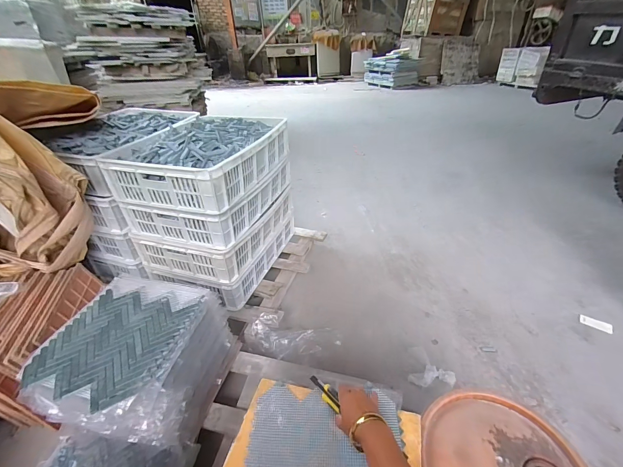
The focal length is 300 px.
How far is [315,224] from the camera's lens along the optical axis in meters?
1.898

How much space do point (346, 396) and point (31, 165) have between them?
994mm

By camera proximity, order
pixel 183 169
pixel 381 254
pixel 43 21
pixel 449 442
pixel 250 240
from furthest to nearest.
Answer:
pixel 43 21 > pixel 381 254 > pixel 250 240 > pixel 183 169 > pixel 449 442

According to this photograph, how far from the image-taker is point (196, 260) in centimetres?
110.8

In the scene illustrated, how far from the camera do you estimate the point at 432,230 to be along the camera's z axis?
1.771m

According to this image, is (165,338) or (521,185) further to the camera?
(521,185)

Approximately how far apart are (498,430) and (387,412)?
8.50 inches

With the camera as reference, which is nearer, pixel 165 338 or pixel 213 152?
pixel 165 338

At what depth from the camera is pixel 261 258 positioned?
1.319 meters

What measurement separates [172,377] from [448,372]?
0.859m

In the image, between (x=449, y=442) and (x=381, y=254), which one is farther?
(x=381, y=254)

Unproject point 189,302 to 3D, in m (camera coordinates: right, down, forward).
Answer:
(-0.335, 0.190, 0.841)

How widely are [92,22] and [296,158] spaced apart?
5.437 ft

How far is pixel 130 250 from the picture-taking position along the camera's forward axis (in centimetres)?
119.6

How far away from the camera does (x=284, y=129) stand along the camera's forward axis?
1.254 metres

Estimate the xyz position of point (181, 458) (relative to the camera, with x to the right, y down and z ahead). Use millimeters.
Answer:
(-322, 559, 750)

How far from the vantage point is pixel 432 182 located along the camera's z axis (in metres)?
2.375

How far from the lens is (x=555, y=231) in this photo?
1.790m

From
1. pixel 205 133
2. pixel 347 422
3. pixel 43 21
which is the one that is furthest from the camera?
pixel 43 21

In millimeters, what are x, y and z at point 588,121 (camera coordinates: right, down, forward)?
(1816, -734, 1962)

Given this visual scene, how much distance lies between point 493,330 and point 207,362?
1.056 metres

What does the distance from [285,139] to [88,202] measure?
29.34 inches

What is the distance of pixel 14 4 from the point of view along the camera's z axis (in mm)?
1698
